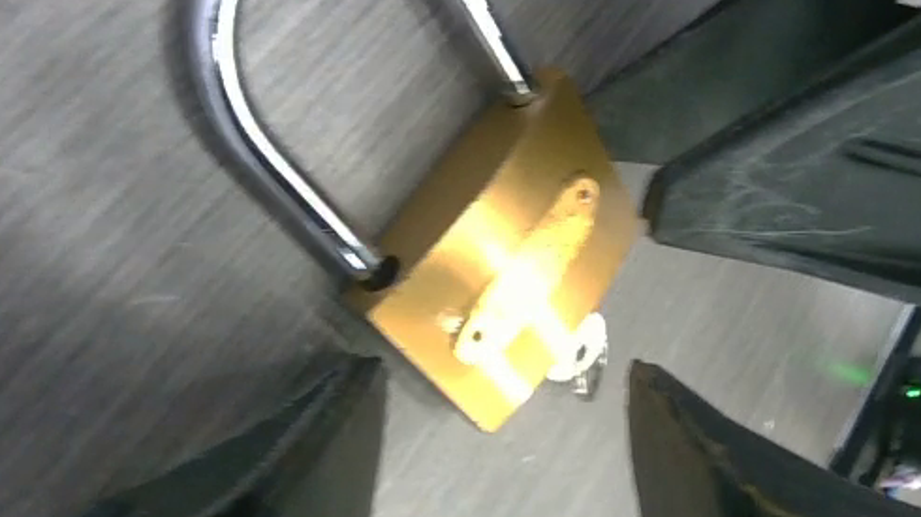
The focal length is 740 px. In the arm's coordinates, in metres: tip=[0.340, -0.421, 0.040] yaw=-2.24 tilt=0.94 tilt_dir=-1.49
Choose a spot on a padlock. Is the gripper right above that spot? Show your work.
Padlock: at (506, 247)
Where the gripper would land: (491, 364)
Offset right in the picture ≈ 0.004 m
Offset up in the picture ≈ 0.024 m
Picture right, in the arm's axes = (cos(yaw), sin(yaw)) = (cos(-2.24), sin(-2.24)) = (-0.620, -0.784)
Picture up, in the arm's axes = (-sin(yaw), cos(yaw)) = (0.784, -0.620)
Move = offset right * picture right + offset up * picture up = 0.004 * (-0.620, -0.784) + 0.024 * (0.784, -0.620) = (0.016, -0.018) m
New position = tip + move = (0.340, -0.421) + (0.016, -0.018) = (0.356, -0.439) m
Length of the move = sqrt(0.016^2 + (-0.018)^2) = 0.024 m
Lined up (within 0.02 m)? 0.024 >= 0.02, so no
